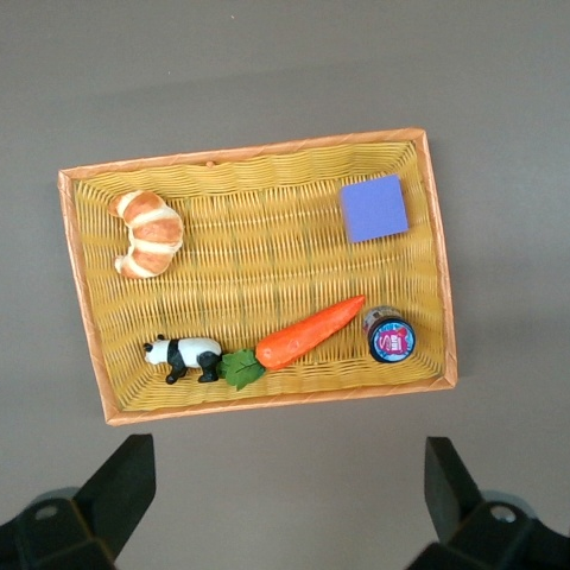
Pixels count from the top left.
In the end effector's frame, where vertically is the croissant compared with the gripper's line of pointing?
Up: 10.3 centimeters

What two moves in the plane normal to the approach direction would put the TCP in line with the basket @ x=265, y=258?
Left: 5.3 centimeters / up: 6.6 centimeters

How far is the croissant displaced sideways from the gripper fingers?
Left: 16.7 centimeters

